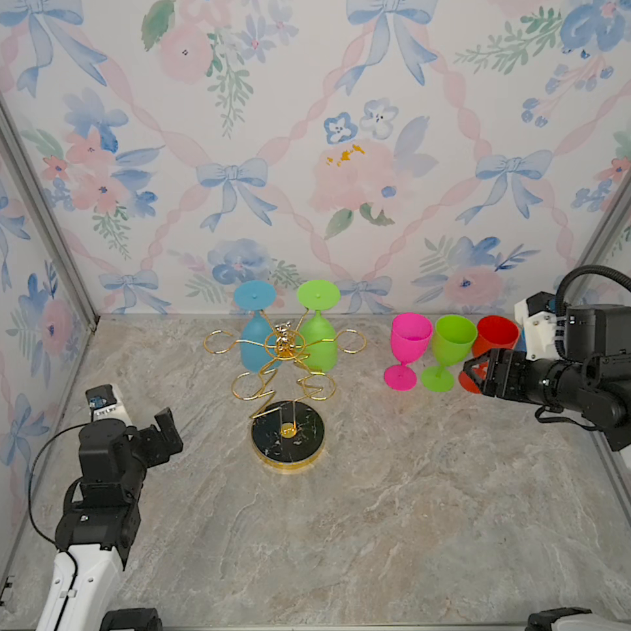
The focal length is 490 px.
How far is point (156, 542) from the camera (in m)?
0.880
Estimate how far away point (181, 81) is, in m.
0.849
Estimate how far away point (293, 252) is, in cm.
112.6
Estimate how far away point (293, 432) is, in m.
1.003
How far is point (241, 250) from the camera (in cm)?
112.4
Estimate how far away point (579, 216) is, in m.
1.048
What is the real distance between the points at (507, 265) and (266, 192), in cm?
59.1
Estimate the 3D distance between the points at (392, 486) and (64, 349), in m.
0.815
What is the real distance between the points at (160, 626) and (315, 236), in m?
0.809
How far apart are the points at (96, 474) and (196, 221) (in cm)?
64.9
